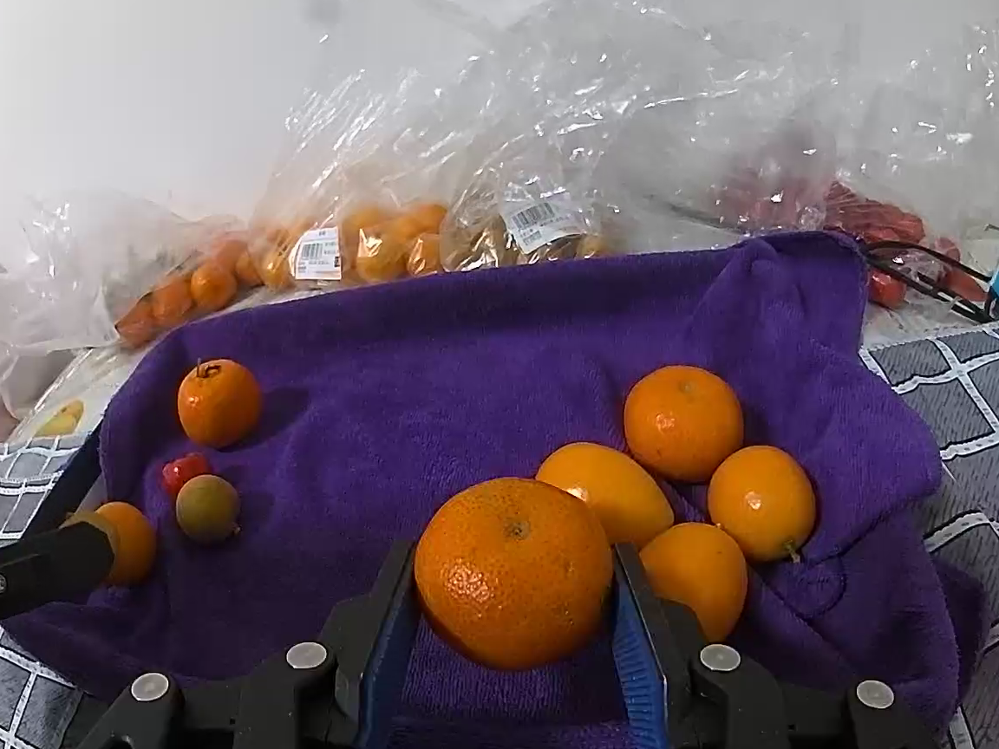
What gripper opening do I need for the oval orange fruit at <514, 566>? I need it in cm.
Best guess: 4 cm.

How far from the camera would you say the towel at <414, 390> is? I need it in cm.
Roughly 24 cm.

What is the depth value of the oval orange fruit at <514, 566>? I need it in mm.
About 97 mm.

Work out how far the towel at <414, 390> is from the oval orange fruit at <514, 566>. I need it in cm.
That's roughly 15 cm.

